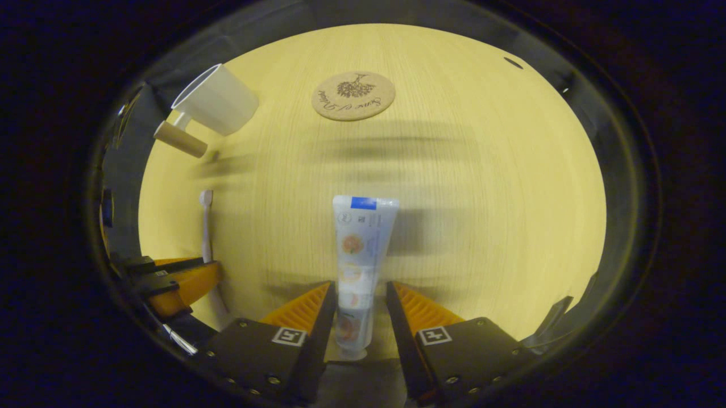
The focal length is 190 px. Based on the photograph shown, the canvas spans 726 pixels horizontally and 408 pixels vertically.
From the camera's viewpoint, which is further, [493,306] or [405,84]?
[405,84]

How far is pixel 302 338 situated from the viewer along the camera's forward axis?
2.29 inches

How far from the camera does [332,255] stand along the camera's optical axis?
13.2 centimetres

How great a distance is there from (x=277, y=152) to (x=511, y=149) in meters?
0.23

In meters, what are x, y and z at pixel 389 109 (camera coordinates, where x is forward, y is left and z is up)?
(0.148, -0.024, 0.101)

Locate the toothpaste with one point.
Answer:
[360, 255]

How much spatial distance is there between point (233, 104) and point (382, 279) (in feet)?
0.78

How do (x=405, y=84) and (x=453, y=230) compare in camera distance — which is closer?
(x=453, y=230)

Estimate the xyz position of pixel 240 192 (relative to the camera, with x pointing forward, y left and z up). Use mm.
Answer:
(148, 119, 13)

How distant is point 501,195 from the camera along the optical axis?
12.6cm

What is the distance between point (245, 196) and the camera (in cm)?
14.7

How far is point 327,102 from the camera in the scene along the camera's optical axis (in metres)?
0.15

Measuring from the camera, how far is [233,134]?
0.535 feet

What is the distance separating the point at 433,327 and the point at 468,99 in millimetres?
232

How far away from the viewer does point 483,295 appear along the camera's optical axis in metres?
0.11

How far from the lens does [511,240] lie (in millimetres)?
119

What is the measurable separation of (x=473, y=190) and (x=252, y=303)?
0.780 feet

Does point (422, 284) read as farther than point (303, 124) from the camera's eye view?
No
